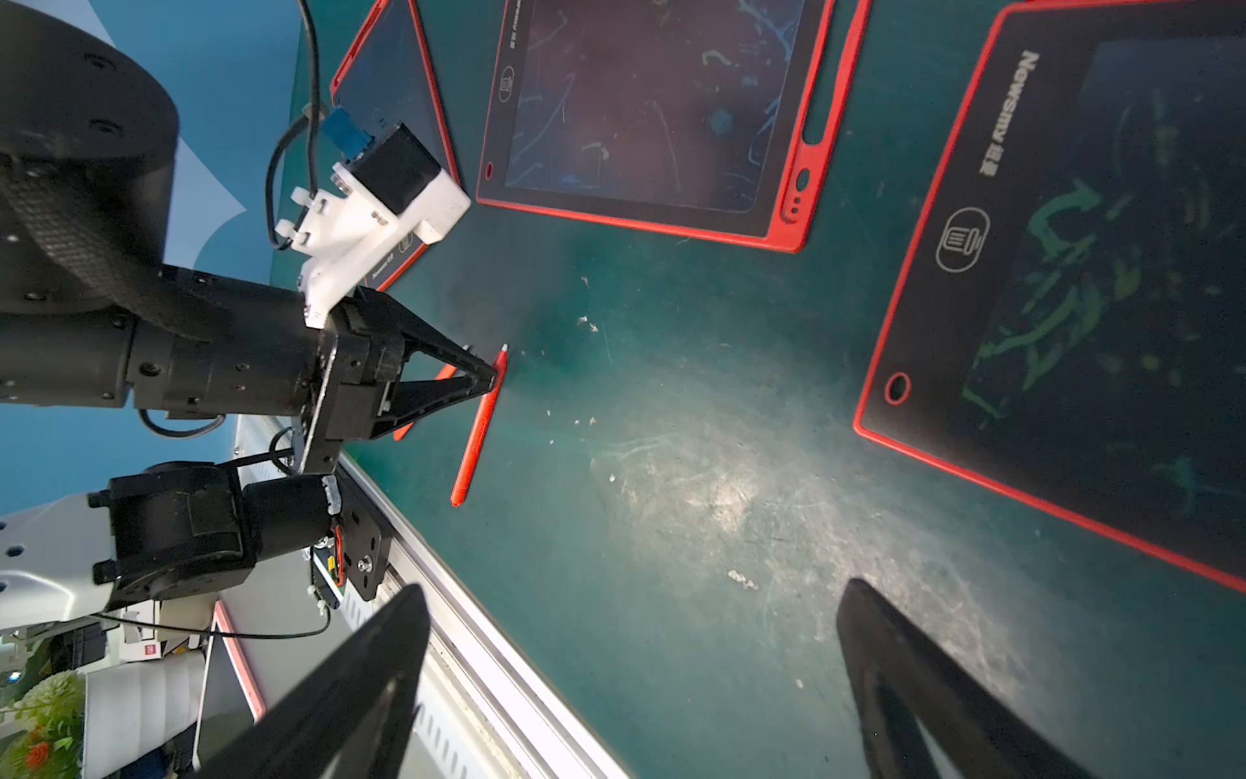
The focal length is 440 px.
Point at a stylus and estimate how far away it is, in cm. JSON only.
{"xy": [475, 439], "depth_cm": 30.4}
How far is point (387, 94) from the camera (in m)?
0.377
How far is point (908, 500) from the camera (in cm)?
16.4
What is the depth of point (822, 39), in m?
0.181
